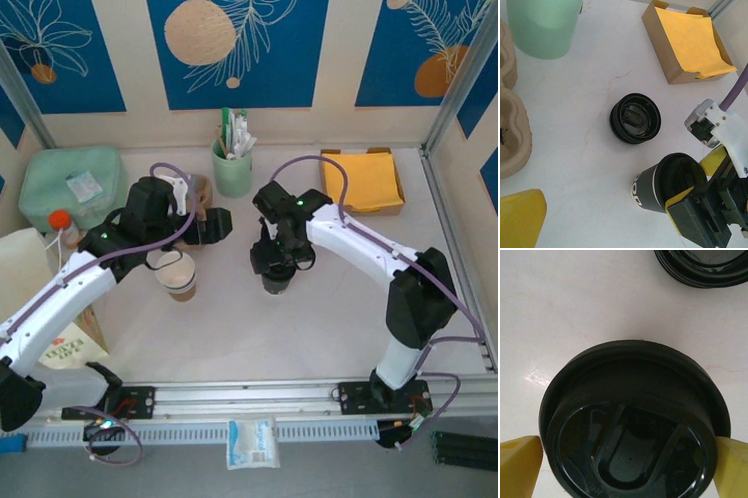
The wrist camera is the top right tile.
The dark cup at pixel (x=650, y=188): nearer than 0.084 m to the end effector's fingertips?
no
